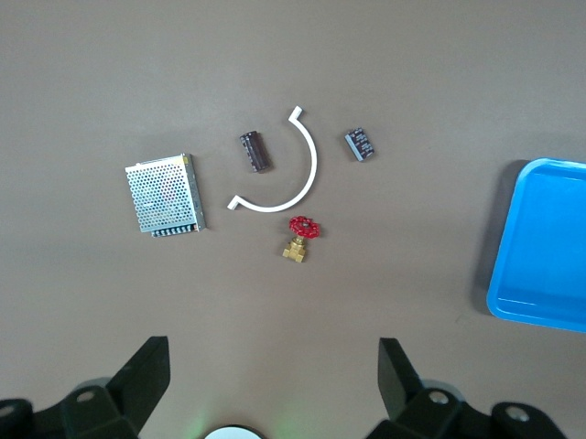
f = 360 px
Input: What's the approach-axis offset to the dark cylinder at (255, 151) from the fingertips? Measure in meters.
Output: 0.413 m from the fingertips.
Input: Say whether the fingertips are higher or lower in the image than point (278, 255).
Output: In the image, the fingertips appear lower than point (278, 255).
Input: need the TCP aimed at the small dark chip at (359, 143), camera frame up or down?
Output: Shift up, then it points at the small dark chip at (359, 143).
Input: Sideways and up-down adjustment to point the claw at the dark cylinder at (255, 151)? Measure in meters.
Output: Translate 0.055 m left and 0.141 m up.
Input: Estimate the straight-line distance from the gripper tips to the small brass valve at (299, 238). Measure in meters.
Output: Looks like 0.432 m.
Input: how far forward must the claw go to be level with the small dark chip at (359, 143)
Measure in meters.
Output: Approx. 0.399 m.
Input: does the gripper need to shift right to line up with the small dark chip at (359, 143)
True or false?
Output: True.
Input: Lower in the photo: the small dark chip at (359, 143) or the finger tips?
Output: The finger tips are lower in the photo.
